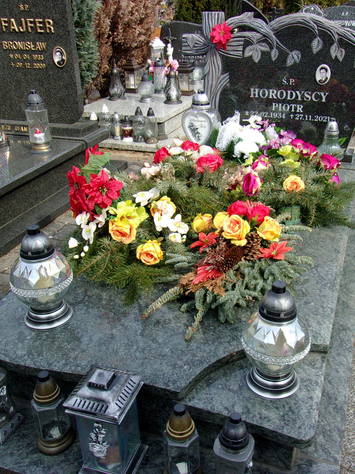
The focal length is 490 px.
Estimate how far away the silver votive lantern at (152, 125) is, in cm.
420.9
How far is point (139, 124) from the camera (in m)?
4.237
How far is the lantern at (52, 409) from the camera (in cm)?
143.0
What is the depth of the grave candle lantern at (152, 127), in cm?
420.9
